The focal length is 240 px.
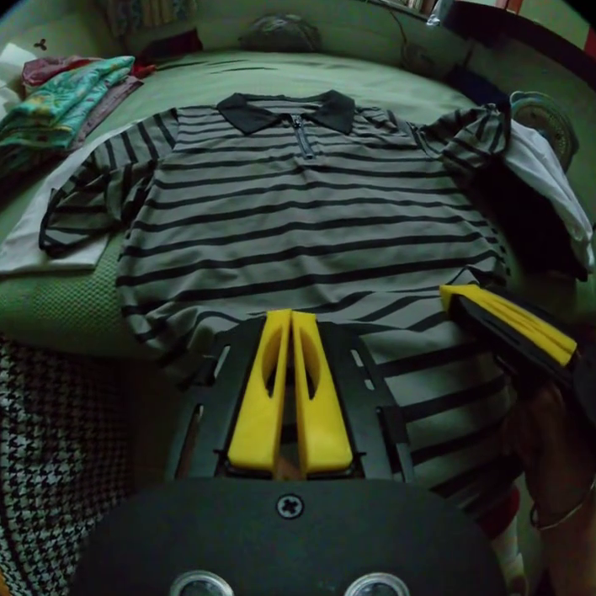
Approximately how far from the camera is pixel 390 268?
26.1 centimetres

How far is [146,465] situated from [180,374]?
0.519m

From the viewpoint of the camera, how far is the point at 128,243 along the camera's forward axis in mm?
231

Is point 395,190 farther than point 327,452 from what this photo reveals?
Yes

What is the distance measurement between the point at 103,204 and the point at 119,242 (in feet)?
0.215

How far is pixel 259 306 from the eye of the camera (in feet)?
0.782

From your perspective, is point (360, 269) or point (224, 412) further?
point (360, 269)

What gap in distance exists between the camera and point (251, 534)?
34 millimetres

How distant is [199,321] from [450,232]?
0.334 m

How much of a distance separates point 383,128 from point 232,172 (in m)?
0.315

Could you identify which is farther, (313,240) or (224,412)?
(313,240)

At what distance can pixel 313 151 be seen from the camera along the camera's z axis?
32.5 centimetres

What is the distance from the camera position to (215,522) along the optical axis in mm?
36

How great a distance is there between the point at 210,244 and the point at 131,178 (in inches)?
6.56

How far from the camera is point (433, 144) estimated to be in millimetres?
368

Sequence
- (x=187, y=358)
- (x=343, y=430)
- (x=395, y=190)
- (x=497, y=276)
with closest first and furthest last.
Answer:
(x=343, y=430)
(x=187, y=358)
(x=497, y=276)
(x=395, y=190)

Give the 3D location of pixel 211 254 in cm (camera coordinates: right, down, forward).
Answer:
(-9.6, -5.0, 25.4)

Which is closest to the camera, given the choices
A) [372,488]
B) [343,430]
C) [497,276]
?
[372,488]

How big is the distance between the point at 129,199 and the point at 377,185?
0.341 m

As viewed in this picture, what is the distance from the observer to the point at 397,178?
1.091ft

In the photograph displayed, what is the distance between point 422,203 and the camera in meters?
0.311

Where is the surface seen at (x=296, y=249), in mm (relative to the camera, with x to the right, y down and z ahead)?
(-1, -54, 261)

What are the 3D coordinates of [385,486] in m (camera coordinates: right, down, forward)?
(0.023, 0.046, 0.044)
